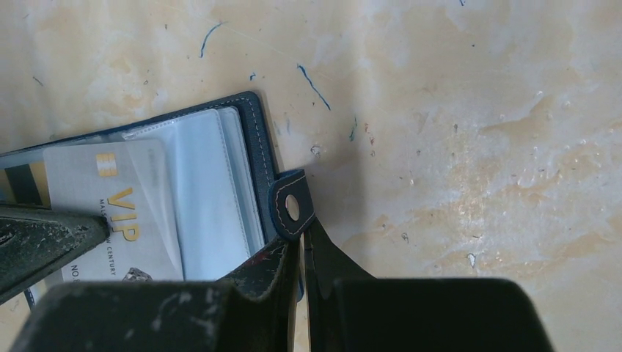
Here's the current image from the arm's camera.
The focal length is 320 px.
What is the depth value of point (593, 168)? Measure in m. Return JSON. Answer: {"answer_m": 0.125}
Depth estimate for point (155, 185), please. Measure in m. Return JSON. Answer: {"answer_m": 0.156}
Checking: how far is point (258, 34) from my camera right now? Measure in m. Return JSON. Answer: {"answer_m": 0.142}
At what distance from the camera does point (319, 116) appear? Measure in m. Return JSON. Answer: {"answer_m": 0.143}
Can you tell me whether point (537, 128) or point (251, 276) is closer to the camera? Return JSON. Answer: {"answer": "point (251, 276)"}
Point (593, 168) and point (537, 128): distance? Measure in m. Return JSON. Answer: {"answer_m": 0.027}
Please report the distance between the lens and point (471, 225). Measure in m. Return JSON. Answer: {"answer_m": 0.138}
